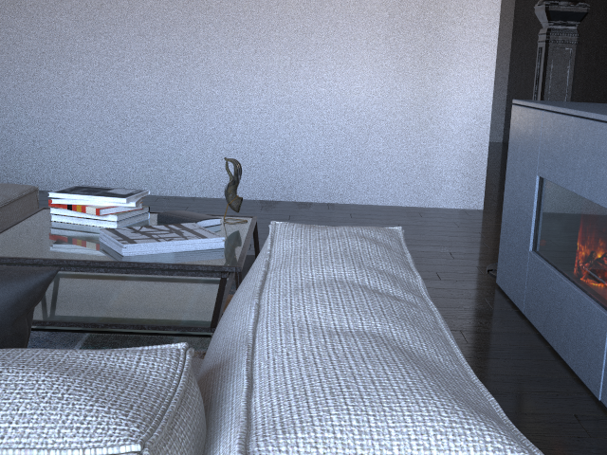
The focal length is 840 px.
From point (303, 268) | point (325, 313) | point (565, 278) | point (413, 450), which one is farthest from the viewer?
point (565, 278)

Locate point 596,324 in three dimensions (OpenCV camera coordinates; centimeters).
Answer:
(88, 29, 251)

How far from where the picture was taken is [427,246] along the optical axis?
180 inches

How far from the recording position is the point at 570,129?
284 cm

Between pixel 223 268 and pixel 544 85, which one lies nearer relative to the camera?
pixel 223 268

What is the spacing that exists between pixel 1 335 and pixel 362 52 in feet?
16.1

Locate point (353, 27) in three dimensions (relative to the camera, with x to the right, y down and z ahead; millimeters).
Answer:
(335, -1347, 5652)

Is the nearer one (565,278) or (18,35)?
(565,278)

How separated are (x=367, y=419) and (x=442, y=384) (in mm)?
125

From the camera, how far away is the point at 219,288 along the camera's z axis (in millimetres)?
2294

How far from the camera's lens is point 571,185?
9.19 ft

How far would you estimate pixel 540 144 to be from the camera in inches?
126

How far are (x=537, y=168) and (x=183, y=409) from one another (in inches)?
105

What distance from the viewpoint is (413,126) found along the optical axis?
578 cm

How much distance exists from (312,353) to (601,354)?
1829mm

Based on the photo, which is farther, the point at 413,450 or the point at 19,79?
the point at 19,79

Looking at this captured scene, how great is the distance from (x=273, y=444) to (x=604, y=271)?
2.07 metres

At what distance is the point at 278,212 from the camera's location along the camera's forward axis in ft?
17.8

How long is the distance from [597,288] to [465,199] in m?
3.34

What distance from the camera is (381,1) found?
5621mm

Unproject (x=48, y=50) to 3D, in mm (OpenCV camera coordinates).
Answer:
(-1702, -1183, 5685)

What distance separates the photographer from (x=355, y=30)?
223 inches

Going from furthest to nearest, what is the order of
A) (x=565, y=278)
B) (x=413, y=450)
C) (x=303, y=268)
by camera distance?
(x=565, y=278)
(x=303, y=268)
(x=413, y=450)
